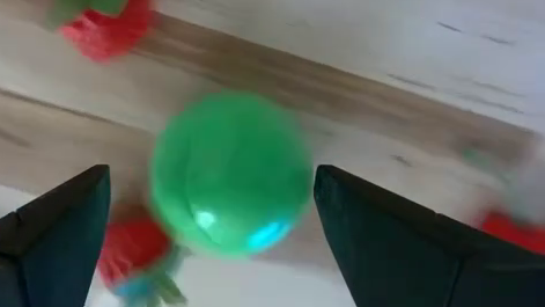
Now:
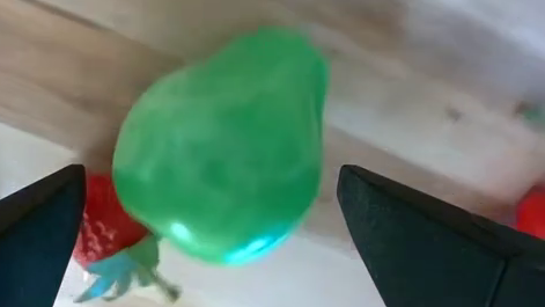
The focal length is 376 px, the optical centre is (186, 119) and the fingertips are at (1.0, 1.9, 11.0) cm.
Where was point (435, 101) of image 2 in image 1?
[385, 151]
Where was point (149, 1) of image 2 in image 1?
[146, 100]
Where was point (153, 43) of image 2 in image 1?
[151, 129]
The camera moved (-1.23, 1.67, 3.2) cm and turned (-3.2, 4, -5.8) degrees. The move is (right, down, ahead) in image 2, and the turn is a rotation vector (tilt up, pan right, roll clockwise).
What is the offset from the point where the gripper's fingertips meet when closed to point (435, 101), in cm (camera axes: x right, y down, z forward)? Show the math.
Match in image 1: (385, 151)
Lens distortion: small
Without the rotation = (385, 151) rotated by (3.2, -4, 5.8) degrees = (349, 147)
Shift in x = 349 - 435 = -86 px
Pixels from centre = 349 - 186 = 163 px
Depth = (focal length · move right - pixels from centre · move ahead) / shift = (376 · (-1.23) - 163 · 3.2) / (-86) = (-462.48 - 521.6) / (-86) = -984.08 / (-86) = 11.4 cm
Right of the camera = (x - centre x) · depth / focal length = (435 - 186) · 11.4 / 376 = 7.5 cm
Down from the camera = (y - centre y) · depth / focal length = (101 - 119) · 11.4 / 376 = -0.5 cm
Offset = (right, down, depth) - fingertips = (7.5, -0.5, 11.4) - (1.0, 1.9, 11.0) = (6.5, -2.4, 0.4) cm
Would the fingertips close on that exact spot? no
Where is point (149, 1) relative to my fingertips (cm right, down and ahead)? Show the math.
Match in image 1: (146, 100)
Lens distortion: small
Without the rotation = (146, 100) rotated by (3.2, -4, 5.8) degrees = (122, 73)
Shift in y = 73 - 1 = 72 px
Pixels from centre = 73 - 119 = -46 px
Depth = (focal length · move down - pixels from centre · move ahead) / shift = (376 · 1.67 - (-46) · 3.2) / 72 = (627.92 - (-147.2)) / 72 = 775.12 / 72 = 10.8 cm
Right of the camera = (x - centre x) · depth / focal length = (149 - 186) · 10.8 / 376 = -1.1 cm
Down from the camera = (y - centre y) · depth / focal length = (1 - 119) · 10.8 / 376 = -3.4 cm
Offset = (right, down, depth) - fingertips = (-1.1, -3.4, 10.8) - (1.0, 1.9, 11.0) = (-2.1, -5.3, -0.2) cm
Would the fingertips close on that exact spot? no
